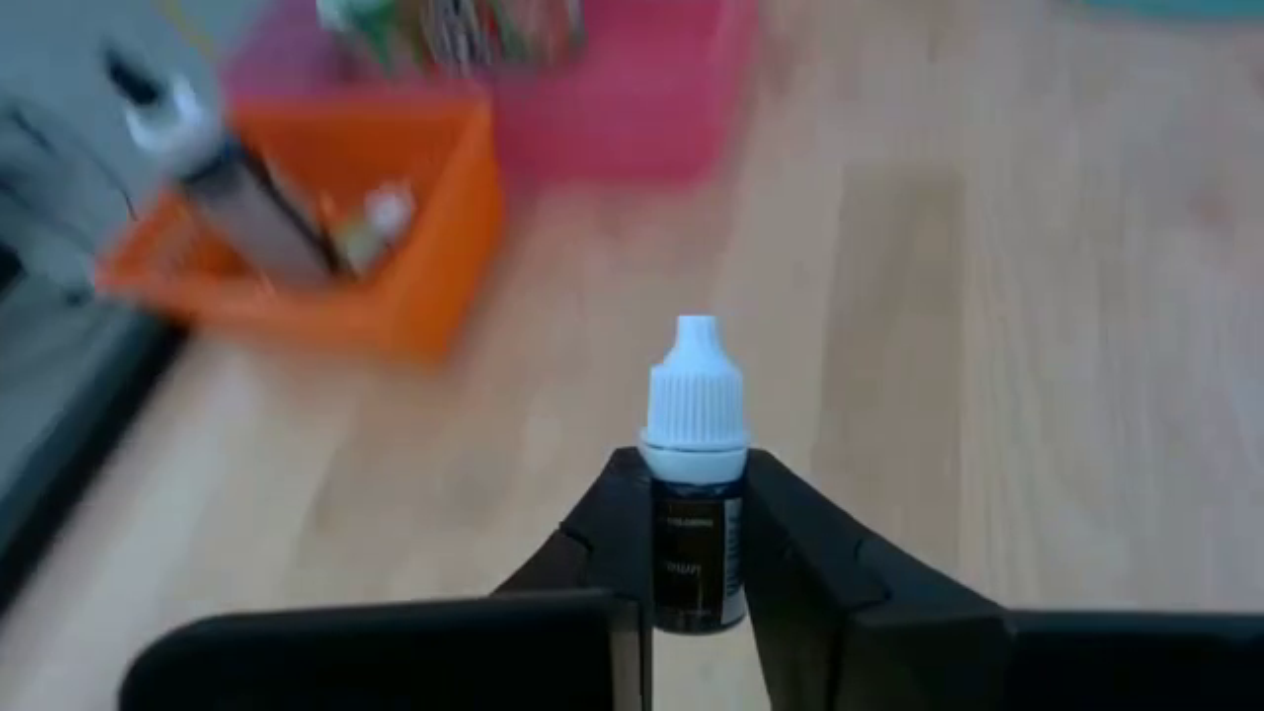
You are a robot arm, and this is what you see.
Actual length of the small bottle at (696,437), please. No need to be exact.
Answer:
roughly 47 millimetres
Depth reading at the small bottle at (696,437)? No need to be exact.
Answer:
roughly 93 millimetres
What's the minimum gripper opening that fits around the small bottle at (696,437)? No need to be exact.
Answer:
roughly 13 millimetres
